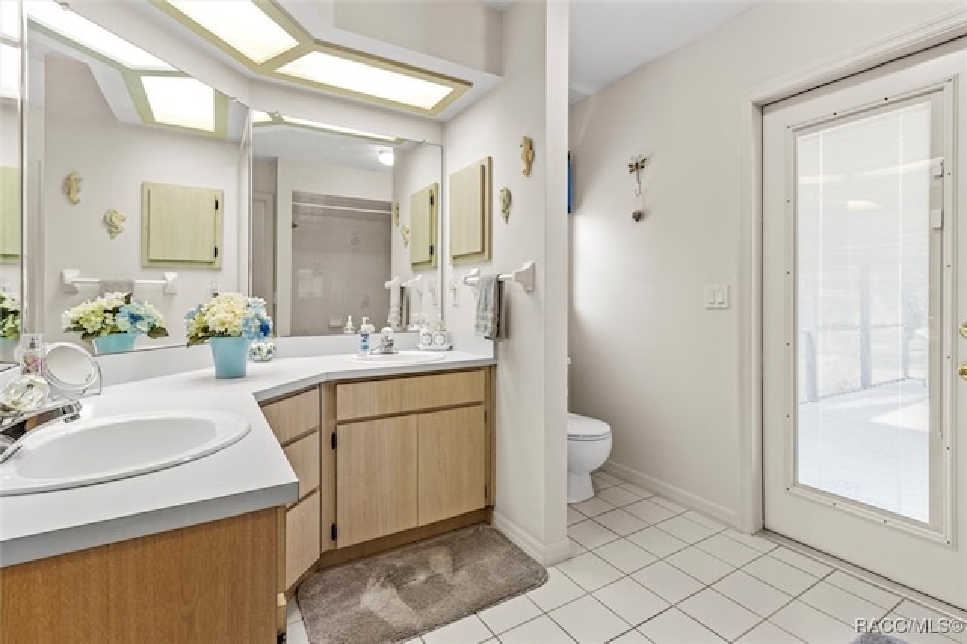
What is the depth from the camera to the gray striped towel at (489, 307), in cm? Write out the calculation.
Edges: (489, 274), (486, 338)
Actual size across the line of sight ≈ 30.2 cm
Apparent size = √((489 - 486)² + (338 - 274)²) = 64 px
Focal length ≈ 450 px
Distance from the camera = focal length × actual size / apparent size = 450 × 30.2 / 64 = 212.3 cm
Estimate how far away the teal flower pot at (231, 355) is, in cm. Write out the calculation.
Edges: (228, 336), (228, 379)
Actual size across the line of sight ≈ 15.6 cm
Apparent size = 379 - 336 = 43 px
Distance from the camera = focal length × actual size / apparent size = 450 × 15.6 / 43 = 163.3 cm
